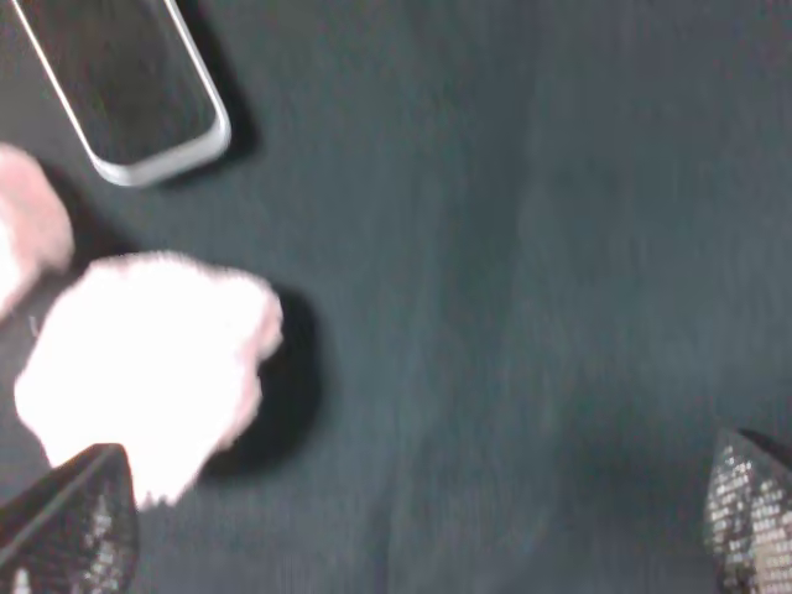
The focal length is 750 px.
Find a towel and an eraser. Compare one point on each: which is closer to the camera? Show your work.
Towel: at (150, 373), depth ≈ 28.5 cm
Eraser: at (124, 88), depth ≈ 33.2 cm
Compare the depths: 28.5 < 33.2
Closer to the camera: towel
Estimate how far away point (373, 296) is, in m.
0.365
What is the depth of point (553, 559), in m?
0.390
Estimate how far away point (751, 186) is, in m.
0.384
